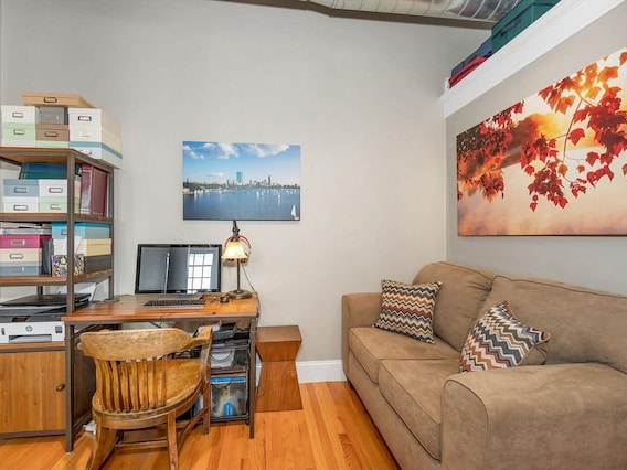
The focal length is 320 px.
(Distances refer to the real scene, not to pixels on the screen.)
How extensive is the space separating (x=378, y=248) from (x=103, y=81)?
2532 mm

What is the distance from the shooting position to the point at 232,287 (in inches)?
99.6

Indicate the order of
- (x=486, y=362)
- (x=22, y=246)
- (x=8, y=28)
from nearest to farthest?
(x=486, y=362) → (x=22, y=246) → (x=8, y=28)

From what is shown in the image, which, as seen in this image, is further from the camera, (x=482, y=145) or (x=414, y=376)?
(x=482, y=145)

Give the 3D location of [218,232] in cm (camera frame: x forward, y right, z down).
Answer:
(251, -76, -2)

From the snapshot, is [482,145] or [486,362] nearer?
[486,362]

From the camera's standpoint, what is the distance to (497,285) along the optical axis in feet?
6.43

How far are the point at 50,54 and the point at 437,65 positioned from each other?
10.1ft

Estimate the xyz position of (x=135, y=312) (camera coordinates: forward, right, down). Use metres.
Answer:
(1.85, -1.06, 0.46)

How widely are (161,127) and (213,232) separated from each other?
0.90 m

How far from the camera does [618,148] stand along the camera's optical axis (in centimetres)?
153

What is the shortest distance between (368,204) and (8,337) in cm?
258

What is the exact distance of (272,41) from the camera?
256 centimetres

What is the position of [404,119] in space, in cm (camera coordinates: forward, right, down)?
(278, 77, -99)

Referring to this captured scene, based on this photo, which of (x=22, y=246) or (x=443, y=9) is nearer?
(x=22, y=246)

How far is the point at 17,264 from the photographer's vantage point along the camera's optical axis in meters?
1.84

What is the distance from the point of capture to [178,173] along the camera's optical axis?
8.05ft

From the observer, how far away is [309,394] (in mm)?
2435

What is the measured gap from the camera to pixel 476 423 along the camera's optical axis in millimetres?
1090

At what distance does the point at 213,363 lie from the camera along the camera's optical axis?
2.08m

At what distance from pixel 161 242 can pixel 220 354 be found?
3.25 feet

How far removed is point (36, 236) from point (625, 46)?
10.6ft

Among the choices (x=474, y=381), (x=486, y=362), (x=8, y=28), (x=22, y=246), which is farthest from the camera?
(x=8, y=28)
